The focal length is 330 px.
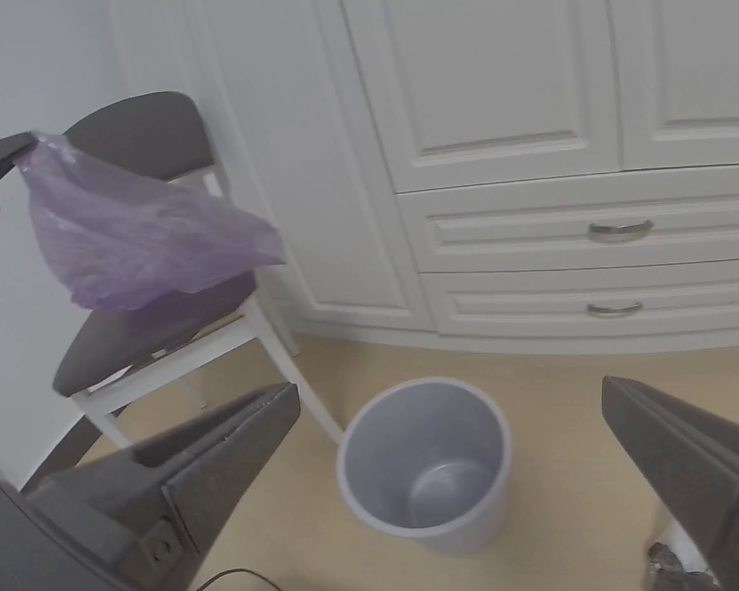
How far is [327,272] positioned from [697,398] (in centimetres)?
87.6

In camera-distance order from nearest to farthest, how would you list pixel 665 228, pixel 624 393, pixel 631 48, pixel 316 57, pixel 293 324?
1. pixel 624 393
2. pixel 631 48
3. pixel 665 228
4. pixel 316 57
5. pixel 293 324

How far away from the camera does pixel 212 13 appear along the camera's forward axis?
511mm

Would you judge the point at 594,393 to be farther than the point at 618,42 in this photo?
Yes

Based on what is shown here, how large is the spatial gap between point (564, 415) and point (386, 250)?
504 millimetres

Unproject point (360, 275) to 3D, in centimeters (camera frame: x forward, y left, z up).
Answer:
(78.8, 2.0, 4.6)

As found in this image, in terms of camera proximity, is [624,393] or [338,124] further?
[338,124]

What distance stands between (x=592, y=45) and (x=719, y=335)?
0.660 m

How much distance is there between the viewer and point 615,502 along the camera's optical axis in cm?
42.7

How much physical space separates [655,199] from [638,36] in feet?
0.839

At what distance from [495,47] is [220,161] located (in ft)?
2.245

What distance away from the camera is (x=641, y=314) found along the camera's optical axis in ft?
1.720

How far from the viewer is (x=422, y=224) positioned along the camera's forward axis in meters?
0.616

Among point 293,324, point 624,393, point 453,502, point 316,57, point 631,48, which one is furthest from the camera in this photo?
point 293,324

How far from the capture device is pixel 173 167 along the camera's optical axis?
67.4cm

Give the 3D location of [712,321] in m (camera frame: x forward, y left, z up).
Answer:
(0.454, -0.676, -0.096)

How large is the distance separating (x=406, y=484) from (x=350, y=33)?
78.6 cm

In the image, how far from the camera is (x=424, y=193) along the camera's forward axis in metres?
0.570

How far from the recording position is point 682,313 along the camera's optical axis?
478mm

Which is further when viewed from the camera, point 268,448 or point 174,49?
point 174,49

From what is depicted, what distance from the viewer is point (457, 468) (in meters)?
0.585

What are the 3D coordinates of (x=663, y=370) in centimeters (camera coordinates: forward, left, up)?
(54.2, -61.1, -19.8)

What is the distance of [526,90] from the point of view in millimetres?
378
